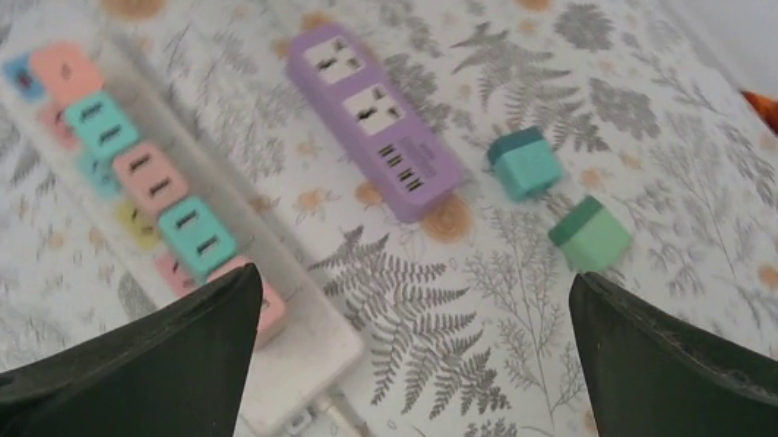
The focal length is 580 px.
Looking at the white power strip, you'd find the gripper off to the right in this shot.
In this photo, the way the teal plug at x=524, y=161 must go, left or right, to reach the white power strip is left.
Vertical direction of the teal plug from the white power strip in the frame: up
